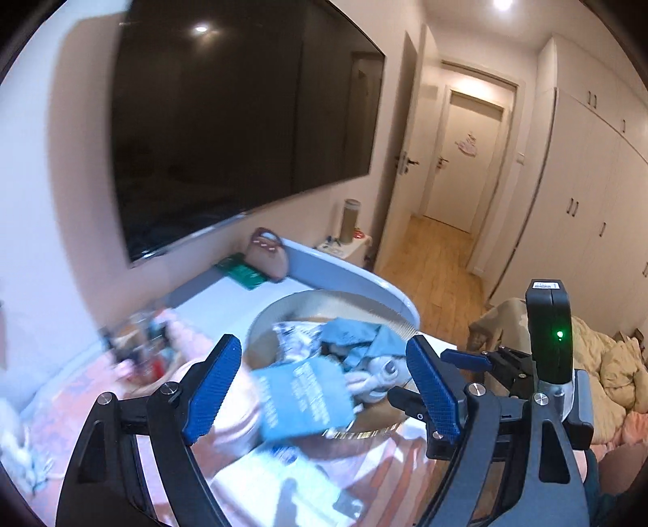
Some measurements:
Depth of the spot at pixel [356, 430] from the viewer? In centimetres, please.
Roughly 29 cm.
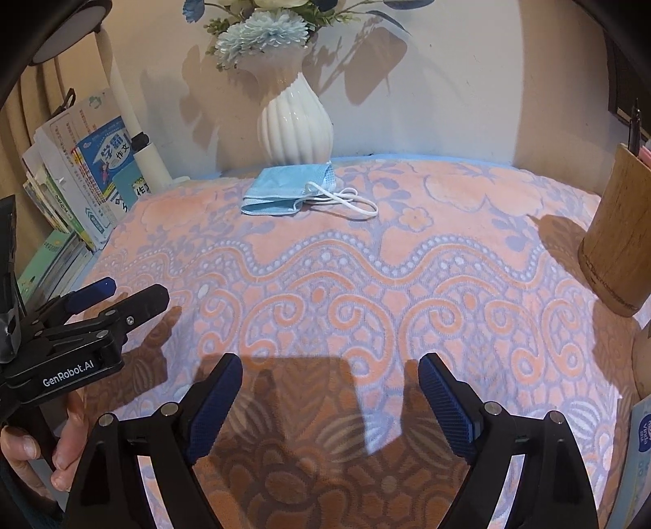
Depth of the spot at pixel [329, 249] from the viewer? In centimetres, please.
Roughly 19 cm.
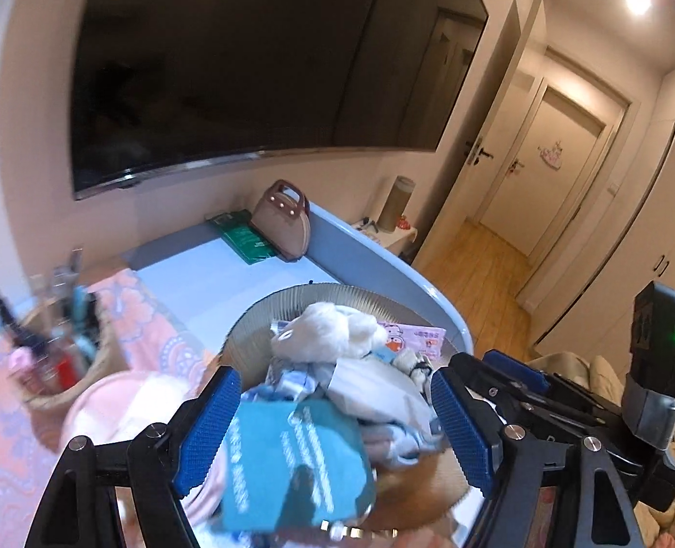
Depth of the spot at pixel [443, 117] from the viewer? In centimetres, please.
Roughly 76 cm.
